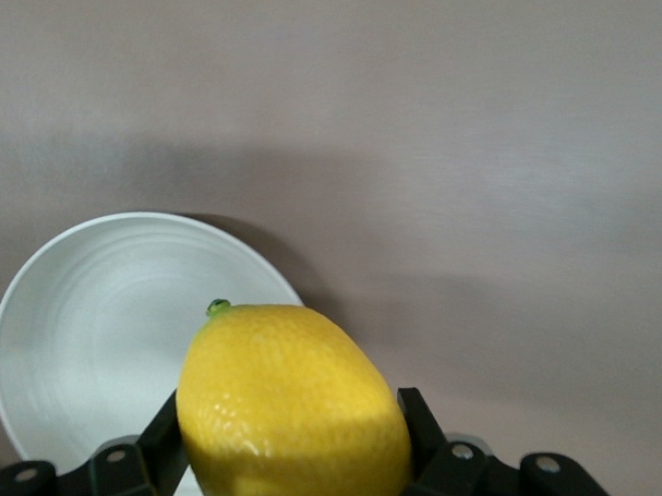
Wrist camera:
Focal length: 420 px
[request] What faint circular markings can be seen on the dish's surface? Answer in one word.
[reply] Rings
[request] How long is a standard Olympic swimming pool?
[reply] 50 metres
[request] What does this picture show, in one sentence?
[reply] A yellow lemon sits between the black fingers of a gripper, with a pale round plate behind it on a greyish-beige surface.
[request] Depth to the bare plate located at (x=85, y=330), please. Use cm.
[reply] 23.6 cm
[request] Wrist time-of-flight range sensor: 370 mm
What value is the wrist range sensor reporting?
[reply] 370 mm
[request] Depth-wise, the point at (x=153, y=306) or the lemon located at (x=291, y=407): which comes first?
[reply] the lemon located at (x=291, y=407)
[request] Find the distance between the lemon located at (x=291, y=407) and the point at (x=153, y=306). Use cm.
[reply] 15.0 cm
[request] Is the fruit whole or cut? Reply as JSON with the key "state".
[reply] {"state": "whole"}
